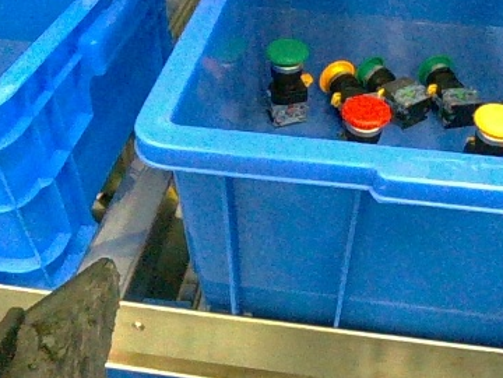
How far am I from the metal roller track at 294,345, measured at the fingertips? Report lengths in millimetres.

~248 millimetres

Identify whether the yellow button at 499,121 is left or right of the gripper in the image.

right

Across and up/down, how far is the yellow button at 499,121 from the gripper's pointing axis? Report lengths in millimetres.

right by 168 millimetres, down by 140 millimetres

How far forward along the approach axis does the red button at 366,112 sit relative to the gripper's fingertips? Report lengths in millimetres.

~379 millimetres

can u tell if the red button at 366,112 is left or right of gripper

right

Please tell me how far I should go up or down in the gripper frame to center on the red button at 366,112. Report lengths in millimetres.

down by 141 millimetres

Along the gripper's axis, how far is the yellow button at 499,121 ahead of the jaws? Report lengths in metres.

~0.360 metres

